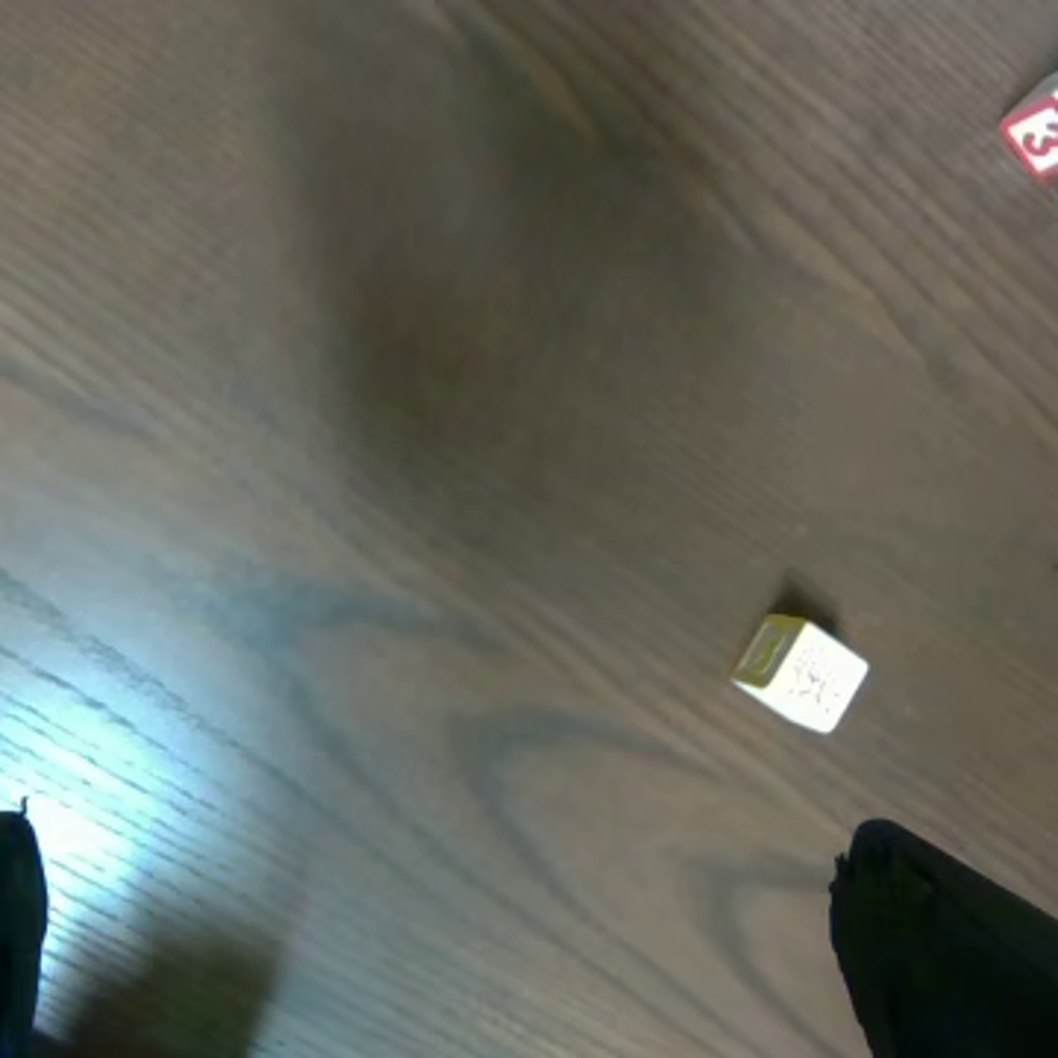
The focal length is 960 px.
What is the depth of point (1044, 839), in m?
0.392
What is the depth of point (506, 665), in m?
0.350
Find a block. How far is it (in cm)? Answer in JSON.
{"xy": [797, 671], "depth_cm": 34.0}
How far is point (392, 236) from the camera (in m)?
0.343
